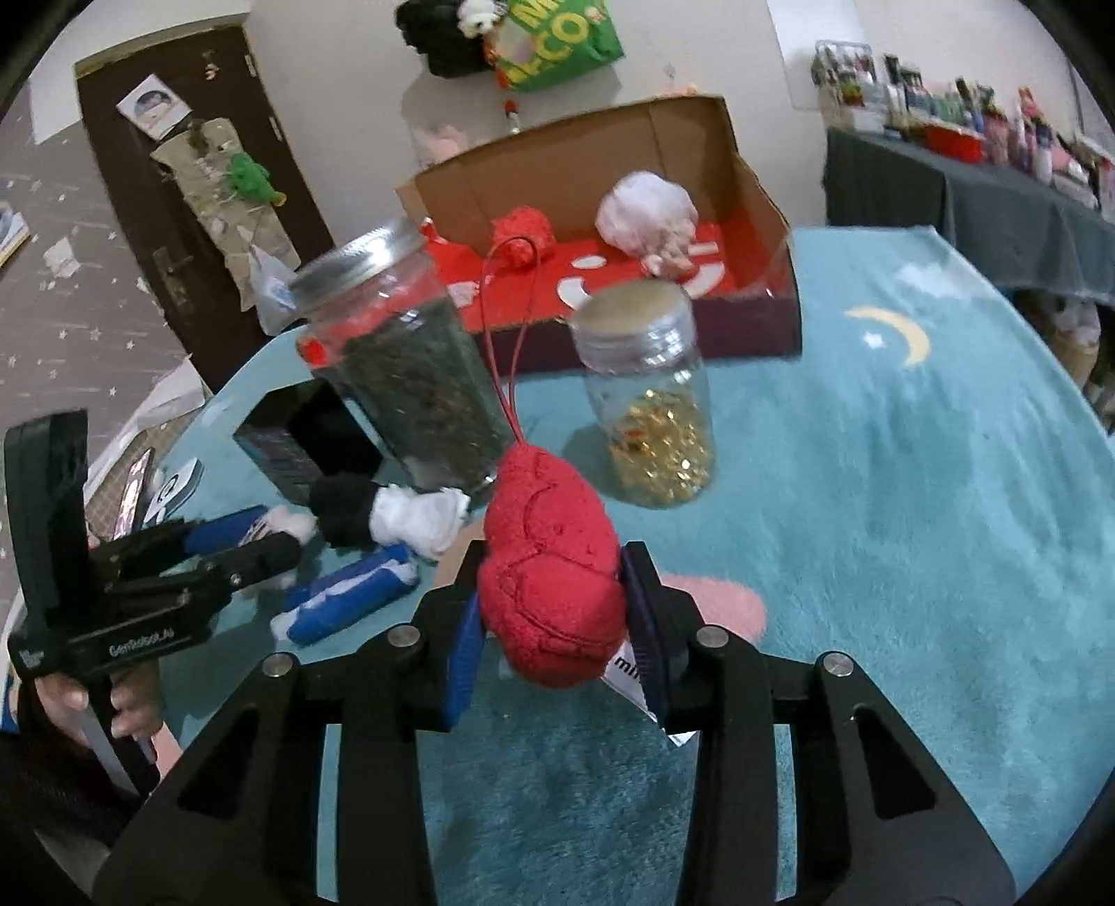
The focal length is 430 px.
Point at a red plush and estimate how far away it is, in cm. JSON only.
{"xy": [551, 572], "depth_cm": 9.9}
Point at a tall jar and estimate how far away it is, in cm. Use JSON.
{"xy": [412, 363], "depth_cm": 14.9}
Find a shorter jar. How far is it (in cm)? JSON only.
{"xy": [649, 398], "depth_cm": 13.4}
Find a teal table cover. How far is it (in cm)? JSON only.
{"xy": [906, 523], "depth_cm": 11.8}
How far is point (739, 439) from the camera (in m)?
0.178
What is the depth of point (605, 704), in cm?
11.6
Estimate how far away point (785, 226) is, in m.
0.160
